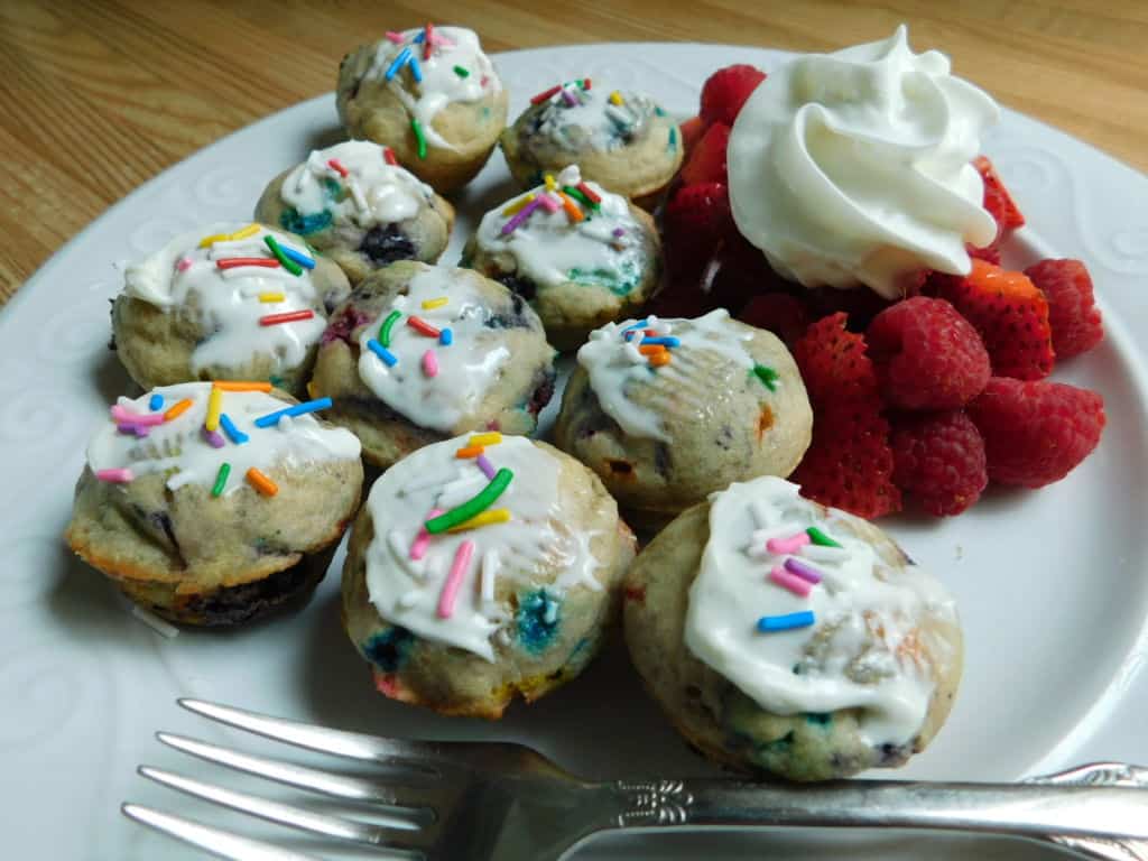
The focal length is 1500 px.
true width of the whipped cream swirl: 0.048 m
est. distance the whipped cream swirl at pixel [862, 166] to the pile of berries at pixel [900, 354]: 0.038 m
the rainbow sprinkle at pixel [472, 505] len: 0.014 m
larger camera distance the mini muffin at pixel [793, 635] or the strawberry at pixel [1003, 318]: The strawberry
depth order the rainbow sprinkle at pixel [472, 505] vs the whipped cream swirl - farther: The whipped cream swirl
